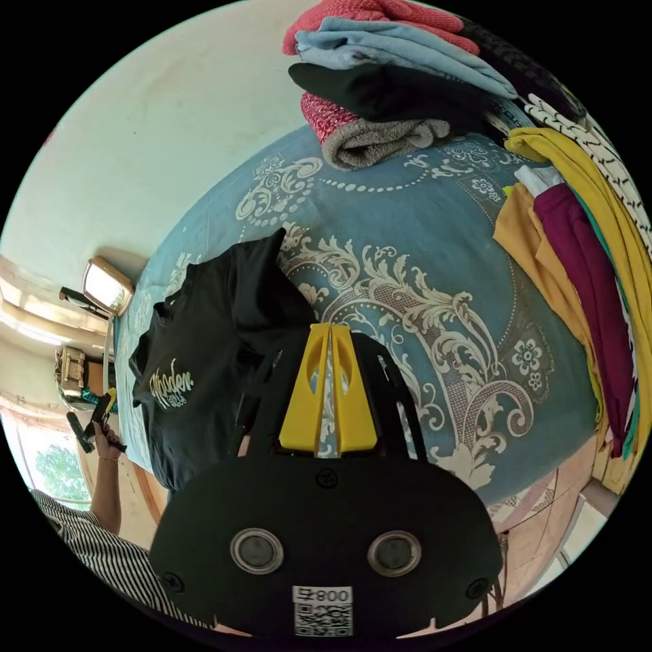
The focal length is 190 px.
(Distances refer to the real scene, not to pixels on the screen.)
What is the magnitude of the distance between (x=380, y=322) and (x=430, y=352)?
0.200ft

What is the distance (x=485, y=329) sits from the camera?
0.153m

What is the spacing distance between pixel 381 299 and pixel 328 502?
19.1 cm

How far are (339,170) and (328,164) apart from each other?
0.045m

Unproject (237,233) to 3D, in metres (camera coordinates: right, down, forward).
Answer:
(-0.190, -0.213, 0.349)

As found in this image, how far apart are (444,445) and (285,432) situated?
0.173m

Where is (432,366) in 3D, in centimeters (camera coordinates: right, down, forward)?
(10.5, 3.3, 16.9)

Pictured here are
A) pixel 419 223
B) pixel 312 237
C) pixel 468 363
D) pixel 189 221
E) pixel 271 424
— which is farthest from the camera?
pixel 189 221

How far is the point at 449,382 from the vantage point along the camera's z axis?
15.9cm

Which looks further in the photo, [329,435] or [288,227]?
[288,227]

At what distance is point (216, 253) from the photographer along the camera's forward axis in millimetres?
367

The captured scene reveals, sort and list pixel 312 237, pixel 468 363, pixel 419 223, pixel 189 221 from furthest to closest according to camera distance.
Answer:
1. pixel 189 221
2. pixel 312 237
3. pixel 419 223
4. pixel 468 363

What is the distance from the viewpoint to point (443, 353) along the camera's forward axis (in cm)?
16.7

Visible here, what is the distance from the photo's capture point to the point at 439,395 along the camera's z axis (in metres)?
0.161

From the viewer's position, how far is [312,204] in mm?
278

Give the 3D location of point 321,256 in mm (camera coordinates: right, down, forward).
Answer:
(-6, -104, 245)

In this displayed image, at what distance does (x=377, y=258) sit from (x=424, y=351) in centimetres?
12.0

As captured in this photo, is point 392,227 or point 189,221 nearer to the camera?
point 392,227

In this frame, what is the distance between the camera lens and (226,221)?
1.262 ft

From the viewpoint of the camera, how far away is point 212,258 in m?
0.356

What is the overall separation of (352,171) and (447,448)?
1.378 feet

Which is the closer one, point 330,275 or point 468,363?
point 468,363

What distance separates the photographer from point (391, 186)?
0.226 m
